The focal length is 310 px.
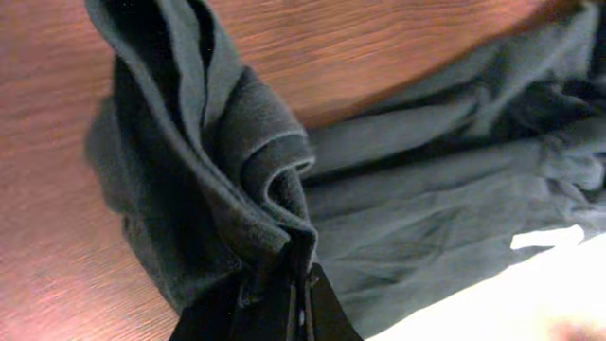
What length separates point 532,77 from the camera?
0.28 m

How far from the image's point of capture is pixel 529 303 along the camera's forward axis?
329mm

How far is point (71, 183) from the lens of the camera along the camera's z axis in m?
0.16

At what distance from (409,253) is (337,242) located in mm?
69

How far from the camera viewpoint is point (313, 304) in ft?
0.22

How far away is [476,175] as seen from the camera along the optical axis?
246mm

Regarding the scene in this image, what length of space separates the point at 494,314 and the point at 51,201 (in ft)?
1.25

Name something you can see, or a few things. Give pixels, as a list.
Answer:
- dark cloth (237,162)

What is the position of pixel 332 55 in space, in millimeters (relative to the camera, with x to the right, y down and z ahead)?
(20, -81, 216)

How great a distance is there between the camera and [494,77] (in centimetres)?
25.9

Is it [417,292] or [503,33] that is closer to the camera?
[417,292]

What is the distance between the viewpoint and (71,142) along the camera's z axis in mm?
162

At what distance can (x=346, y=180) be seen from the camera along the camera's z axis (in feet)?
0.70

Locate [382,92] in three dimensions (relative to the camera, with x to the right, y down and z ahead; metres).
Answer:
(0.060, -0.060, 0.234)

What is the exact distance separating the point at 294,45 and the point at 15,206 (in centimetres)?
18.1

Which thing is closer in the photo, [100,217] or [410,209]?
[100,217]

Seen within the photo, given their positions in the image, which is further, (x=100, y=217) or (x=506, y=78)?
(x=506, y=78)

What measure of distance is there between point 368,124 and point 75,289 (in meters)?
0.20
